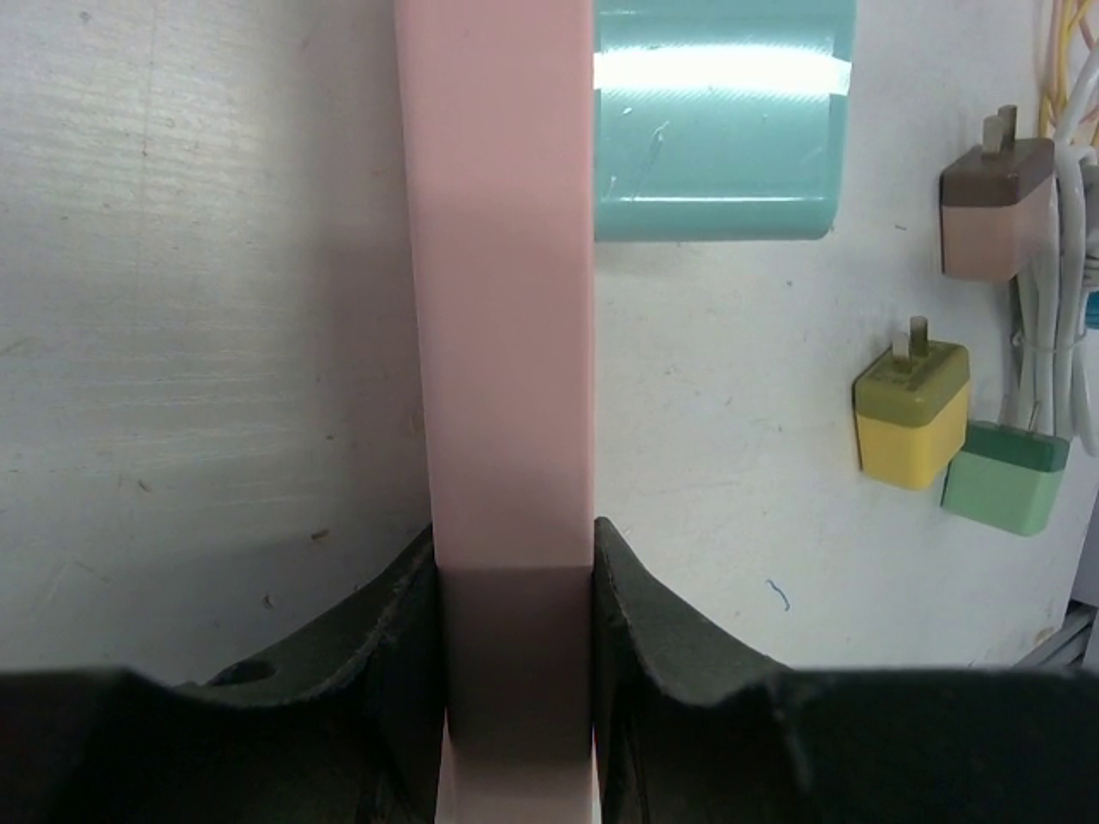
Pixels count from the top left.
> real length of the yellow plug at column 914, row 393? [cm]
6.3 centimeters
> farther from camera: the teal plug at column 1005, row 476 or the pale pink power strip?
the teal plug
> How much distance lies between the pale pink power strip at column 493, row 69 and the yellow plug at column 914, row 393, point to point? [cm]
20.0 centimeters
